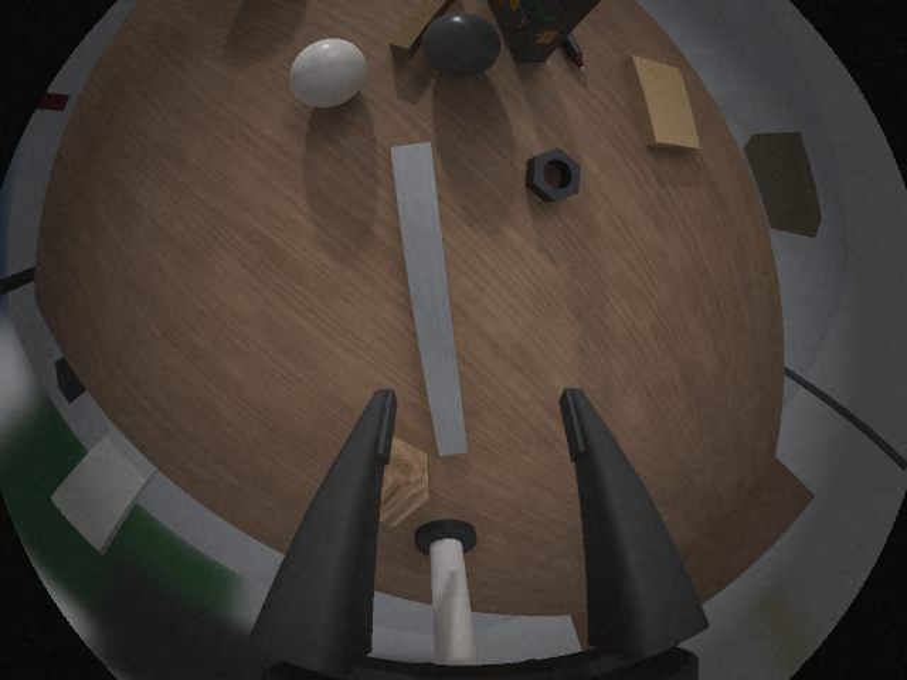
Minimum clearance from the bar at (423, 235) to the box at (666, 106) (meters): 0.205
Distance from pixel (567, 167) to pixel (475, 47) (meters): 0.114
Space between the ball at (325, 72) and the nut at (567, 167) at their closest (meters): 0.139
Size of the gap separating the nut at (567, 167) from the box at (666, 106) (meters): 0.097
